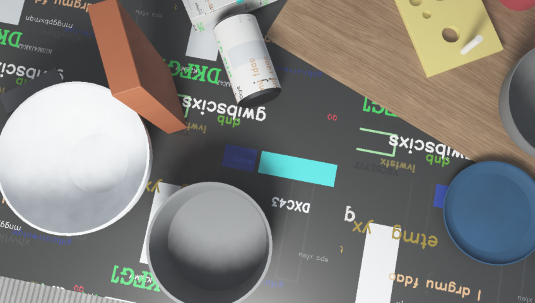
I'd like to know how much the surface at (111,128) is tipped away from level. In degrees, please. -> 36 deg
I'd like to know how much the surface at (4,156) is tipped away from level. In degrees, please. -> 84 deg
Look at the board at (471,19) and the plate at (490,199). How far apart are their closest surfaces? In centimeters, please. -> 14.3 cm
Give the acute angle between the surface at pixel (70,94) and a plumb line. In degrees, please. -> 18 deg
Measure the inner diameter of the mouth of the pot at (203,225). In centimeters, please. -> 15.2 cm
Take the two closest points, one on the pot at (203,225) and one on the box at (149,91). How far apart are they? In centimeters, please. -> 9.2 cm
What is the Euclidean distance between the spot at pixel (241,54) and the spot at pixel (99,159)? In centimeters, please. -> 26.1 cm
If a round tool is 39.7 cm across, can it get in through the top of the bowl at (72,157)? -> nope
